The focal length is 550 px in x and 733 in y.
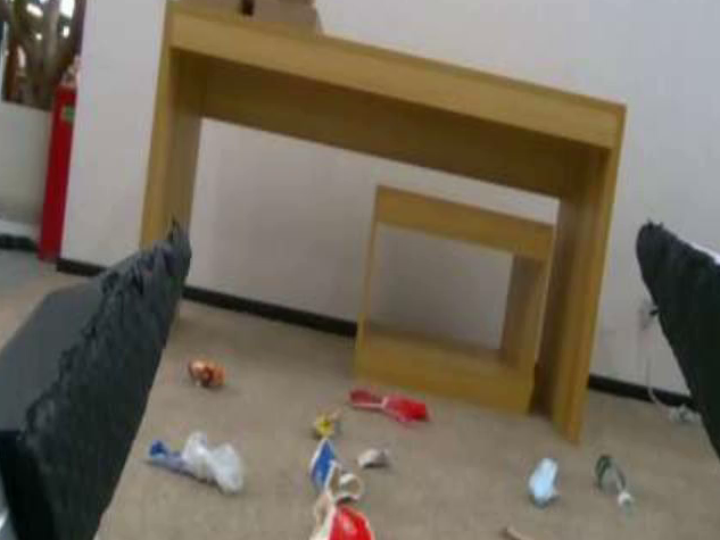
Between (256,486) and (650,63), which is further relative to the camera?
(650,63)

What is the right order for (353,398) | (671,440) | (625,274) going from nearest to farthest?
(353,398) < (671,440) < (625,274)

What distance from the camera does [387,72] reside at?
5.155 feet

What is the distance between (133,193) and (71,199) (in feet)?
0.813

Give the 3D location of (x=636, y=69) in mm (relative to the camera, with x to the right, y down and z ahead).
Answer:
(1098, -598, 2133)

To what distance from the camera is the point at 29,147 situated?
2350mm

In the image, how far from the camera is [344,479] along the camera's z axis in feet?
3.489

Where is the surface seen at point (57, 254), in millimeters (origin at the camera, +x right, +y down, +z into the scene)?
(-1265, -53, 2324)

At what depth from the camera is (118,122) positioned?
217.8 centimetres

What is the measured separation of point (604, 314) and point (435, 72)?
3.792 ft

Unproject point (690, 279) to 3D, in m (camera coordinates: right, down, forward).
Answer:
(0.063, 0.001, 0.103)

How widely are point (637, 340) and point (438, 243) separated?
0.872 m

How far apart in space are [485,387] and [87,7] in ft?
6.065

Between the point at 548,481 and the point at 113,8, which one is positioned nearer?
the point at 548,481

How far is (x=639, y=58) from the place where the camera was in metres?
2.130

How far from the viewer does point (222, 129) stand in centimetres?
220.1

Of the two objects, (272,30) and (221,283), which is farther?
(221,283)

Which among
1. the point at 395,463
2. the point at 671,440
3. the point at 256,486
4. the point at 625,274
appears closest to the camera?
the point at 256,486

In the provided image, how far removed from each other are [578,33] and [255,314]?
5.015 feet

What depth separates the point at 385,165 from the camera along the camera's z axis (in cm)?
220.4

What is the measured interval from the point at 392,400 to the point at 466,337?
0.786 m

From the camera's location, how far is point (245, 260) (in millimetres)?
2216

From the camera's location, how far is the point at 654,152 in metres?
2.160
